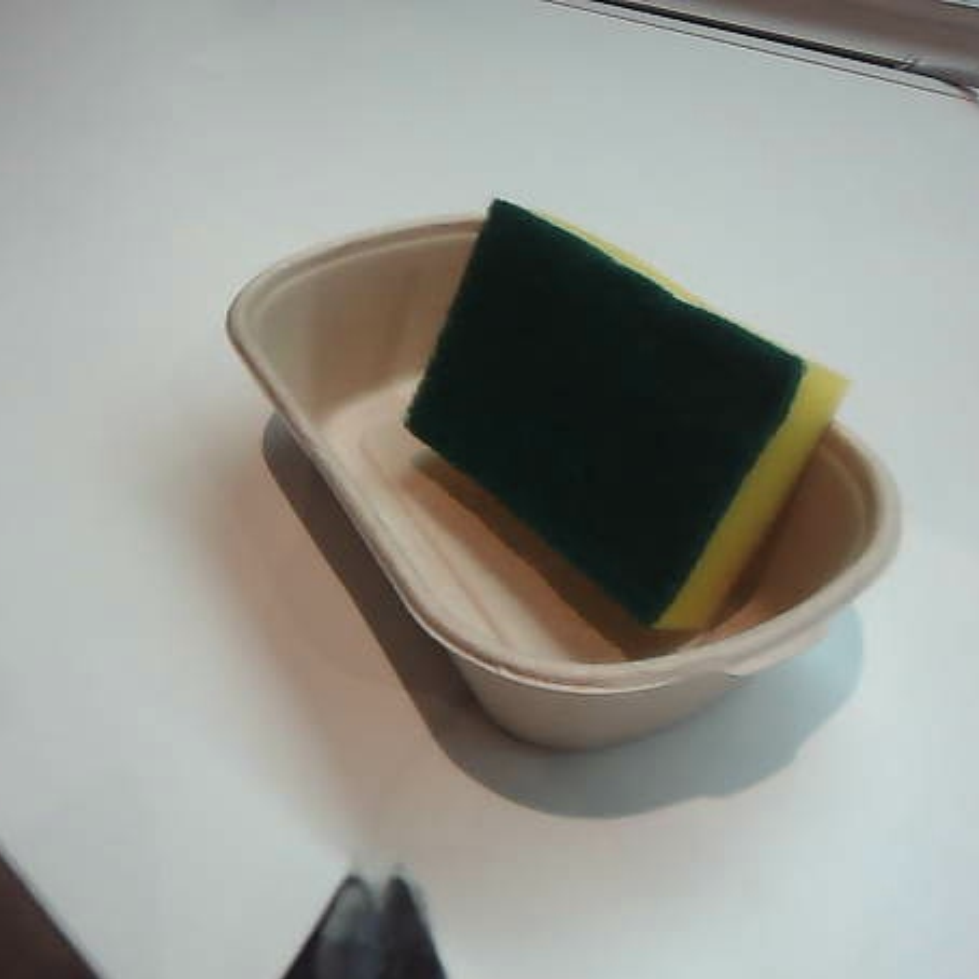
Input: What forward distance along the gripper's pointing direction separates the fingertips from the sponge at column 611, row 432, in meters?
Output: 0.153 m
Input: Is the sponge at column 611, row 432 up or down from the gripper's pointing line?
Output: down
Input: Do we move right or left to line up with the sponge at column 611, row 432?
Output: right
